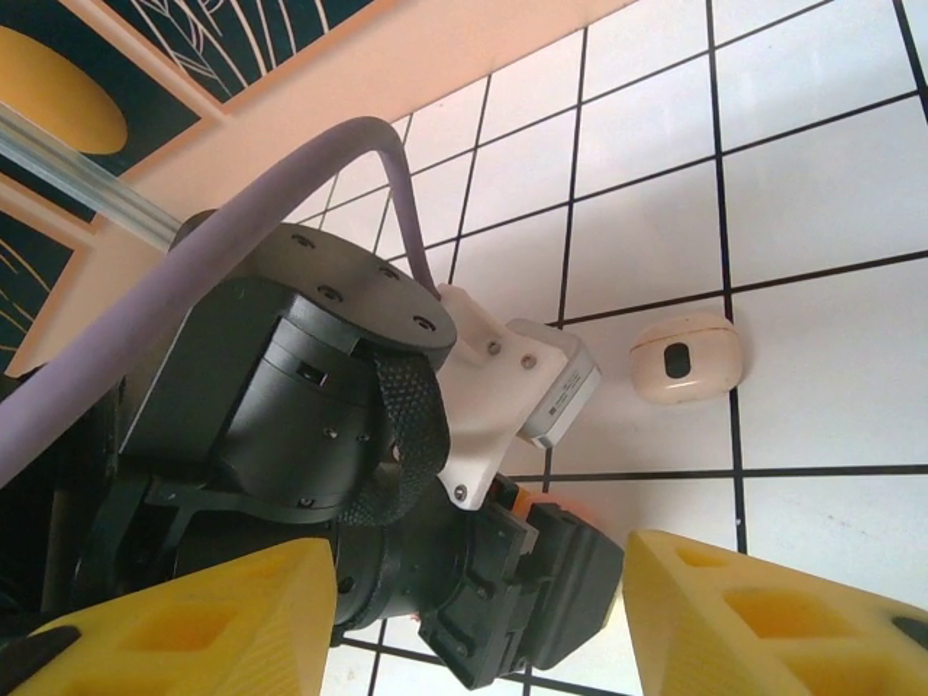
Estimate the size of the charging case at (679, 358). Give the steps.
Real size ≈ 5.2 cm
Opposite edges: (631, 367), (740, 349)
Size in the image = √((740 - 631)² + (367 - 349)²) = 110 px
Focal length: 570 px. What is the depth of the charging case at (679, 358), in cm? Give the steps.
Distance = focal length · real size / size in the image = 570 · 5.2 / 110 = 26.9 cm
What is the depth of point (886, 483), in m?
0.23
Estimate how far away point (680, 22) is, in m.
0.42
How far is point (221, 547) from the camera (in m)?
0.14
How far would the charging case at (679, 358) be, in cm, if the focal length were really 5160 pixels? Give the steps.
Distance = focal length · real size / size in the image = 5160 · 5.2 / 110 = 243.9 cm
